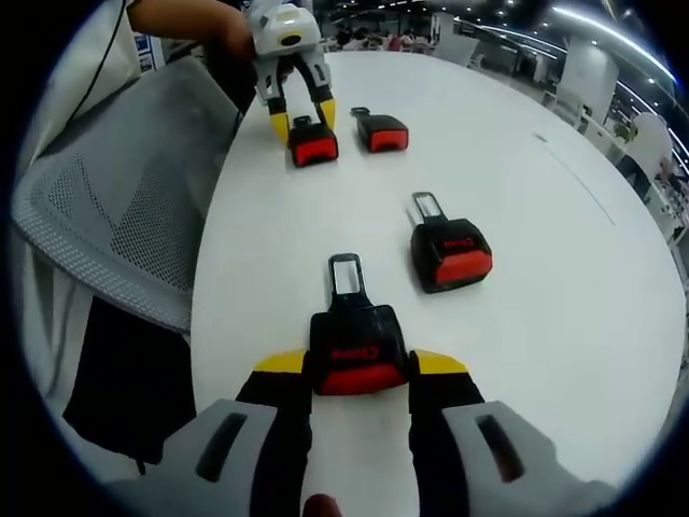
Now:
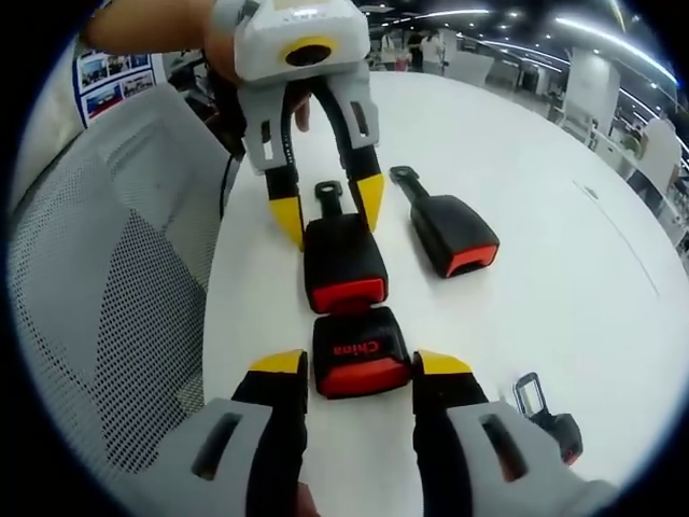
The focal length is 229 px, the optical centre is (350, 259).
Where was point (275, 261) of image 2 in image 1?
[264, 158]
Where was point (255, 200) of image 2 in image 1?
[253, 134]
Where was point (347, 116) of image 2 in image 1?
[312, 72]
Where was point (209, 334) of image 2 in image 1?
[216, 196]
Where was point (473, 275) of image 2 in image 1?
[394, 159]
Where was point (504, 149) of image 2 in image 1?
[453, 103]
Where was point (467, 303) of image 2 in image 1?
[387, 171]
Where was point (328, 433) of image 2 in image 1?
[283, 229]
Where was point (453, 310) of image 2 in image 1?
[375, 173]
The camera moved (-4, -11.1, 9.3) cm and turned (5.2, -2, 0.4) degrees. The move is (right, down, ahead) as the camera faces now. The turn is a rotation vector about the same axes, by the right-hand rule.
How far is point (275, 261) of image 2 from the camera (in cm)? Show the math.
Match in image 1: (264, 158)
Lens distortion: too large to triangulate
Depth ≈ 19.0 cm
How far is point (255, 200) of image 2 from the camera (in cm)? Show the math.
Match in image 1: (253, 134)
Lens distortion: too large to triangulate
Depth ≈ 24.8 cm
